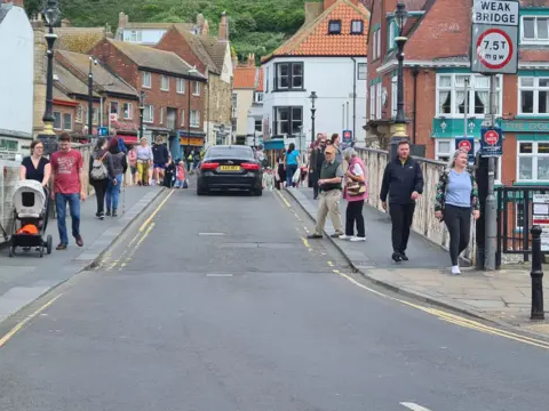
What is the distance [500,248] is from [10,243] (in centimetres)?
840

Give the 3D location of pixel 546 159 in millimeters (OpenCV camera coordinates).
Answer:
(13064, -2228, 47498)

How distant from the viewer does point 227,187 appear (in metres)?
30.9

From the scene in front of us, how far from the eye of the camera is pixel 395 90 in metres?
48.4

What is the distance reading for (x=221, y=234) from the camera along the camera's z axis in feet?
68.0

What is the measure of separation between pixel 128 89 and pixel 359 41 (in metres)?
18.5

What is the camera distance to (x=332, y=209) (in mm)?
19462

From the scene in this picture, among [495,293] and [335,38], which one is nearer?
[495,293]

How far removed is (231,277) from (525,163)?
35424 millimetres

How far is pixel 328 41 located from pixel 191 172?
1769cm

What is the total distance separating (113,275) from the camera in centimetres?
1492

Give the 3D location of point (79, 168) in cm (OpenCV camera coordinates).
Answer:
(-345, -66, 1741)

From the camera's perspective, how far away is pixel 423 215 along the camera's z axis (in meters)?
20.5

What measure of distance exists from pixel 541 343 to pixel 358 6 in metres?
67.8

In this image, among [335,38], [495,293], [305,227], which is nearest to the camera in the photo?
[495,293]

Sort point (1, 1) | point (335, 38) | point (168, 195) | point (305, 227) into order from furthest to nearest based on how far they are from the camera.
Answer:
point (335, 38) > point (1, 1) > point (168, 195) > point (305, 227)

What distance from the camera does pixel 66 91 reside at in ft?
215

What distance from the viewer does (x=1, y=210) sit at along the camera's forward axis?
655 inches

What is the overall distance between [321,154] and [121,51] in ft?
179

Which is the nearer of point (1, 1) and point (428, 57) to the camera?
point (428, 57)

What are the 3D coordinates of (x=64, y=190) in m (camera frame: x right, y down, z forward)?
(-3.68, -0.27, 17.26)

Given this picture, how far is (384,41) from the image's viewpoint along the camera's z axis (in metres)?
52.0

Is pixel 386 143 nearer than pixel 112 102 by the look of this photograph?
Yes
